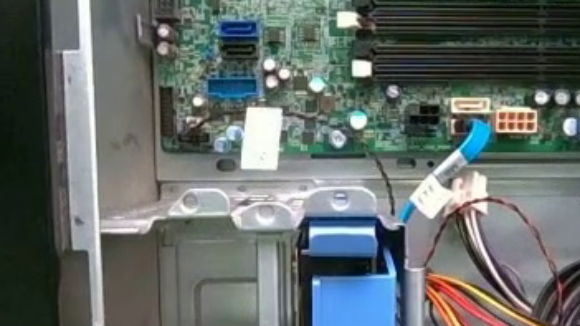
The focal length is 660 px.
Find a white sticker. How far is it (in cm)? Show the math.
Position in the image: (260, 151)
Opposite edges: (259, 169), (263, 108)
Apparent span = sqrt((263 - 259)^2 + (169 - 108)^2) = 61 px
Physical span: about 2.3 cm
Depth = focal length * physical span / apparent span = 660 * 2.3 / 61 = 24.9 cm
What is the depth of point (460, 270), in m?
0.32
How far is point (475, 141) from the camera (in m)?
0.25
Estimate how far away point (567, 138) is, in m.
0.30
